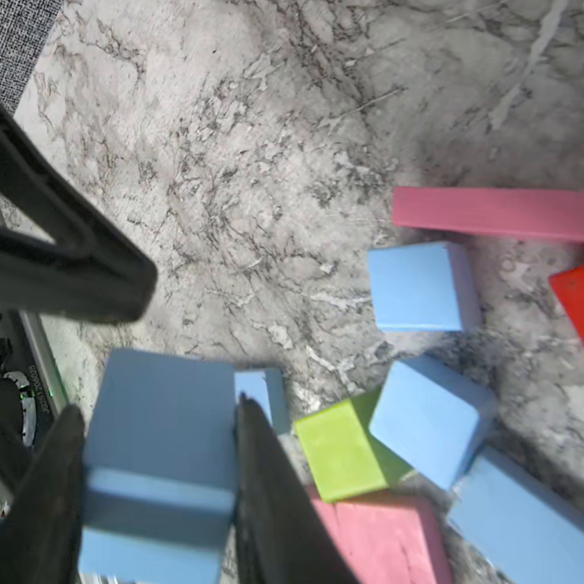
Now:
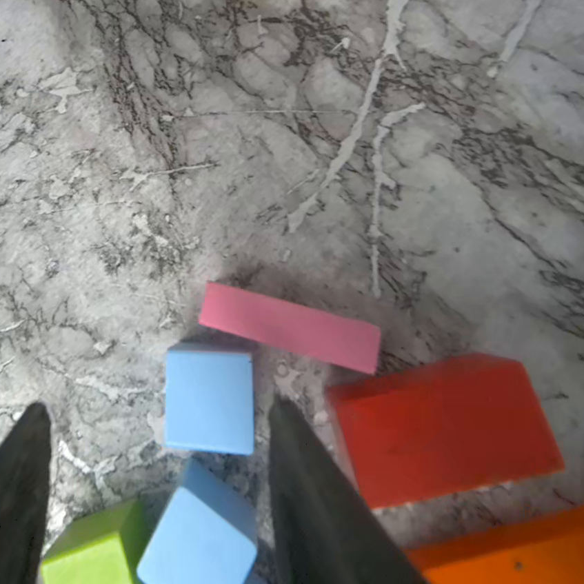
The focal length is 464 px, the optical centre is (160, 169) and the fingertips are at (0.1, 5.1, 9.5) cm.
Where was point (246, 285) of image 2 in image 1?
[444, 187]
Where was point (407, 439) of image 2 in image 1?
out of view
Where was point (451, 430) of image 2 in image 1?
out of view
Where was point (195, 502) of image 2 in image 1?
[413, 374]
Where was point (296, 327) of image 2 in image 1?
[493, 210]
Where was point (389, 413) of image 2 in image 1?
out of view
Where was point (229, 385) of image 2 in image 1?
[430, 271]
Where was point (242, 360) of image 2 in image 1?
[438, 247]
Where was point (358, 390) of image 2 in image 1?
out of view
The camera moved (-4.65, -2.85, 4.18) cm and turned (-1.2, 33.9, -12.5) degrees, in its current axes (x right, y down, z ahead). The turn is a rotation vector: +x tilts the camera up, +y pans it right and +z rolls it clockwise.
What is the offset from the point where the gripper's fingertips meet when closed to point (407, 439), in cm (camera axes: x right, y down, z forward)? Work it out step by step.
In image 1: out of view, so can't triangulate
Depth by eye ≈ 14.8 cm
Right of the camera ≈ 7.9 cm
Down from the camera ≈ 8.1 cm
From the fingertips = (right, down, depth) − fingertips = (7.9, 8.1, 14.8) − (0.1, 5.1, 9.5) = (7.8, 3.0, 5.3) cm
If I closed now, would that point be between the fingertips? no
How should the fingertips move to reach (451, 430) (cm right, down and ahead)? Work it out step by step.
In image 1: out of view, so can't triangulate
Depth by eye ≈ 14.7 cm
Right of the camera ≈ 9.3 cm
Down from the camera ≈ 7.8 cm
From the fingertips = (right, down, depth) − fingertips = (9.3, 7.8, 14.7) − (0.1, 5.1, 9.5) = (9.2, 2.7, 5.2) cm
If I closed now, would that point be between the fingertips? no
